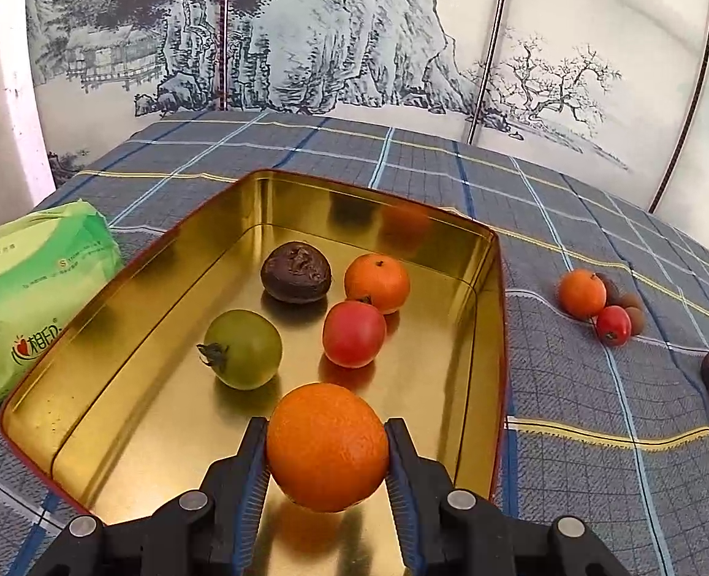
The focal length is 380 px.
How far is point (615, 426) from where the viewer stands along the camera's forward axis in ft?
0.61

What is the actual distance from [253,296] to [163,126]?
44.5 cm

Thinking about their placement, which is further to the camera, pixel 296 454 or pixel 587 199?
pixel 587 199

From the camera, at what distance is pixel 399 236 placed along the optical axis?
263mm

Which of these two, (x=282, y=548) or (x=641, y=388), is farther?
(x=641, y=388)

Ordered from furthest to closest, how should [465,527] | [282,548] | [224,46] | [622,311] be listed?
[224,46] → [622,311] → [282,548] → [465,527]

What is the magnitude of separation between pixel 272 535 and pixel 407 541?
0.08 meters

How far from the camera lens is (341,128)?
1.756 ft

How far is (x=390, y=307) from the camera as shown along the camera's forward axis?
21.6 cm

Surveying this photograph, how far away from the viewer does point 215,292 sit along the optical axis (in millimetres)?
221

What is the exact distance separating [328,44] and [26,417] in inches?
27.67

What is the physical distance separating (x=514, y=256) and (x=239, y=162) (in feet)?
0.98

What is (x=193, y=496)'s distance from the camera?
6.8 cm

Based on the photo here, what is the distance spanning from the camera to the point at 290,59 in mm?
605

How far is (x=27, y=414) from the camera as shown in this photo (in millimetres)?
102

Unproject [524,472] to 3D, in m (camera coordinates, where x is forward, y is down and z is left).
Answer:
(0.158, 0.088, -0.087)

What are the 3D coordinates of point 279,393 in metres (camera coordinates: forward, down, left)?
(0.175, 0.051, 0.036)

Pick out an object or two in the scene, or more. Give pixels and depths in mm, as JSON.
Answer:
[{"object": "painted screen", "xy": [300, 8], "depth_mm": 537}, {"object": "dark brown fruit", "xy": [295, 271], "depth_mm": 213}, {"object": "green tissue pack", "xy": [18, 301], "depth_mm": 130}, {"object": "gold tin tray", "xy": [134, 358], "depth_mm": 173}, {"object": "red tomato", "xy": [353, 333], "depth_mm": 180}, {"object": "green tomato", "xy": [245, 348], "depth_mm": 156}]
